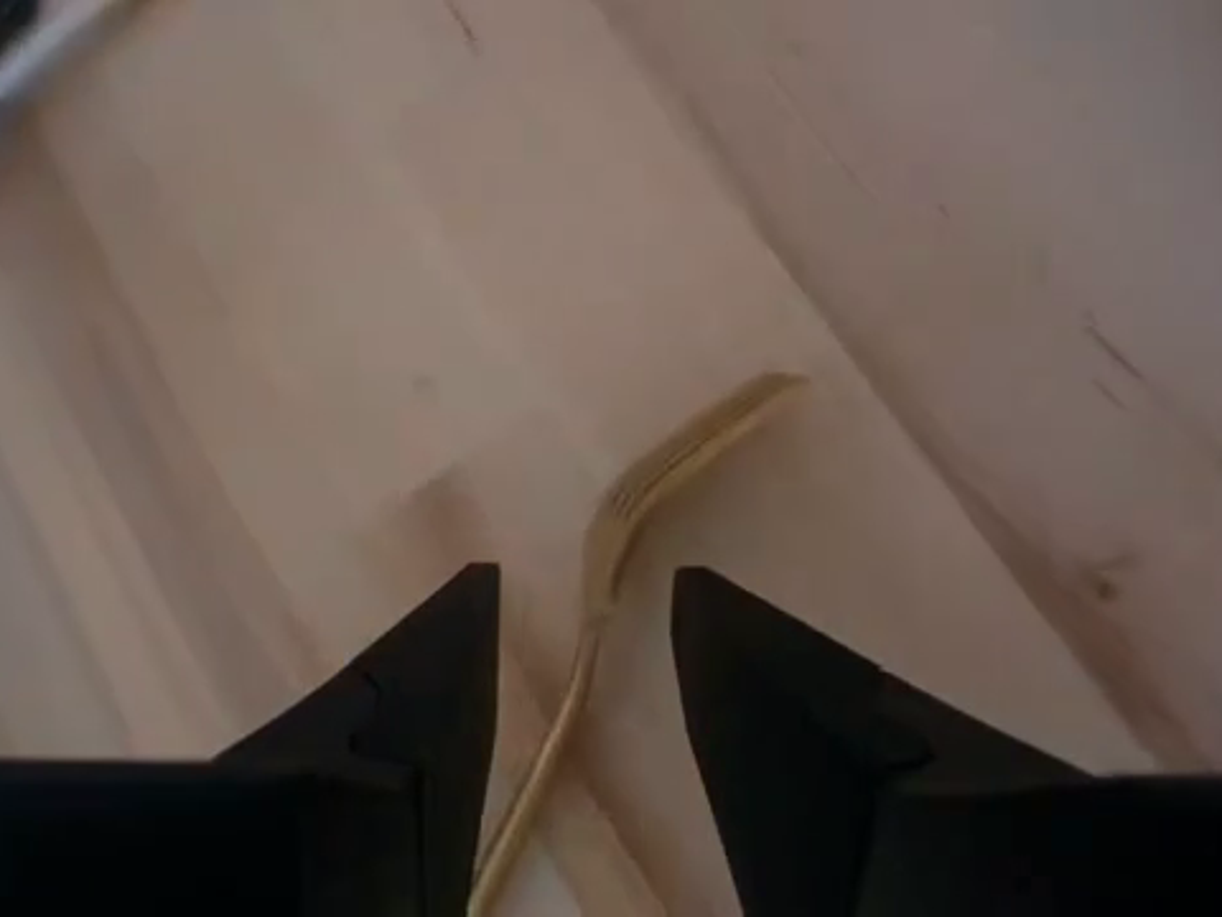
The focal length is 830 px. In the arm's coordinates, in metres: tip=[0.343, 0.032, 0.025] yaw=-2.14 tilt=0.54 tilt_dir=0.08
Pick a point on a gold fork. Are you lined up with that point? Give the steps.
Gold fork: at (612, 541)
Spot straight below the gripper: (658, 590)
Offset right in the picture: about -0.008 m
Offset up in the picture: about 0.008 m
Picture right, in the arm's axes = (cos(yaw), sin(yaw)) = (cos(-2.14), sin(-2.14)) = (-0.539, -0.842)
Picture up, in the arm's axes = (-sin(yaw), cos(yaw)) = (0.842, -0.539)
Move = offset right * picture right + offset up * picture up = -0.008 * (-0.539, -0.842) + 0.008 * (0.842, -0.539) = (0.011, 0.002) m
New position = tip + move = (0.343, 0.032) + (0.011, 0.002) = (0.354, 0.034) m
Length of the move = sqrt(0.011^2 + 0.002^2) = 0.011 m
Lined up (within 0.02 m)? 0.011 < 0.02, so yes
